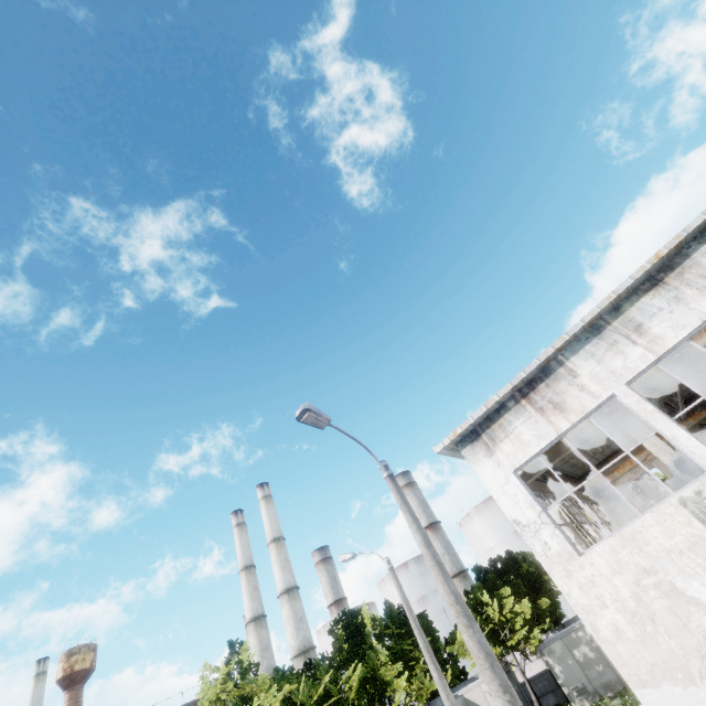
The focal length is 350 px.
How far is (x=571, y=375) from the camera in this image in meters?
10.9

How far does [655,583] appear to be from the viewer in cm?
835

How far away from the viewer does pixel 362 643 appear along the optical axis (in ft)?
78.4

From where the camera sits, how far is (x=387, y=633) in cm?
2369

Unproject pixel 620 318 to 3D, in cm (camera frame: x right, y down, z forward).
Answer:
(800, -104, 1056)

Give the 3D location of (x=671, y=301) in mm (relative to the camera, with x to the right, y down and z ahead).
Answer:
(8903, -1435, 9875)

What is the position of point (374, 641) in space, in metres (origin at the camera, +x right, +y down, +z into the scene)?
(1.33, 17.82, 21.81)

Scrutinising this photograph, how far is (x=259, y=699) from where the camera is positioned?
1683 cm

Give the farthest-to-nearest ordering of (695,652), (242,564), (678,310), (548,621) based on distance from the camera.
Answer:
(242,564), (548,621), (678,310), (695,652)

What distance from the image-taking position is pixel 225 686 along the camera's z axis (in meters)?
16.7

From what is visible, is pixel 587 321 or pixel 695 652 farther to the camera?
pixel 587 321

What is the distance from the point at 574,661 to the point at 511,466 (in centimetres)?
2216

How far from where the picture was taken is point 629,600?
8.55 m

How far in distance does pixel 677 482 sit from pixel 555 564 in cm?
1589

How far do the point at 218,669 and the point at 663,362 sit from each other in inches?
916

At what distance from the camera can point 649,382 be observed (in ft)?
39.1

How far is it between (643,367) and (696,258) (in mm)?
3369

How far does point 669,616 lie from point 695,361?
52.3 feet

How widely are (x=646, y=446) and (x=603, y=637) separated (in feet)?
19.4

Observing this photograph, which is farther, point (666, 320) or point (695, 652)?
point (666, 320)

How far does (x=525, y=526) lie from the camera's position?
10469 millimetres

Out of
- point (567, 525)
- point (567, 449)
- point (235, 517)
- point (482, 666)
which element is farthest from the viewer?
point (235, 517)

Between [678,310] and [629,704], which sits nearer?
[678,310]
